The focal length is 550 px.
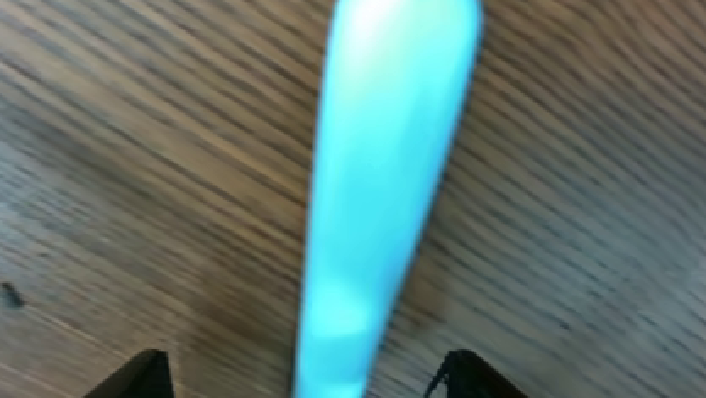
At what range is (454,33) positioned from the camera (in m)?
0.080

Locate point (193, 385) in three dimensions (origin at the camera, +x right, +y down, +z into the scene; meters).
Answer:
(-0.032, 0.037, 0.109)

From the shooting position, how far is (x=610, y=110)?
0.098 metres

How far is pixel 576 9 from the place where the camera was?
0.301 ft

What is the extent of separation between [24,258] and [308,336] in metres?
0.054

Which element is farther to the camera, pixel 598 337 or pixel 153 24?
pixel 598 337

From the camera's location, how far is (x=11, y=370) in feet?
0.344

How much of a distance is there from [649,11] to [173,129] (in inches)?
3.22

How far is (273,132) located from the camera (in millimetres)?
94

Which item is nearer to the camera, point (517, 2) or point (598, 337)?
point (517, 2)

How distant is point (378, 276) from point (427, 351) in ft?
0.089

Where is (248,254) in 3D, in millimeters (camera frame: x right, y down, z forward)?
(-20, 10, 101)

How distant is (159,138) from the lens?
0.303 feet

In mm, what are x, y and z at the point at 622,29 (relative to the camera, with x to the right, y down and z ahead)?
(45, -28, 93)

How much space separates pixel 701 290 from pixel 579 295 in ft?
0.079

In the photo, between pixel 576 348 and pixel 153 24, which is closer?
pixel 153 24

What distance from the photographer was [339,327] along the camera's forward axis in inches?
3.82

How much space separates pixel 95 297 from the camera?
0.101 m

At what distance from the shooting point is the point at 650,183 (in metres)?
0.103

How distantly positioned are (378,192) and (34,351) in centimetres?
7.5
